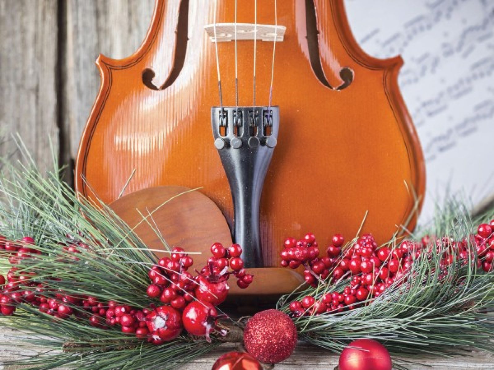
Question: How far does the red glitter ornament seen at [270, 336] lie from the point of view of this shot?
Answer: The red glitter ornament seen at [270, 336] sits about 41 centimeters away.

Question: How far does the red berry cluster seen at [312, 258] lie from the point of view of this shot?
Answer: The red berry cluster seen at [312, 258] sits about 46 centimeters away.

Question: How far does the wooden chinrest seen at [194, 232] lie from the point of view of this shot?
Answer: The wooden chinrest seen at [194, 232] sits about 49 centimeters away.

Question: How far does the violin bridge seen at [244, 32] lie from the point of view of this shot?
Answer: The violin bridge seen at [244, 32] sits about 51 centimeters away.

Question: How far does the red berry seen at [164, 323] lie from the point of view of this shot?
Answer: The red berry seen at [164, 323] sits about 41 centimeters away.

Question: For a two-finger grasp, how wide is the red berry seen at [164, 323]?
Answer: 2 centimeters, roughly.

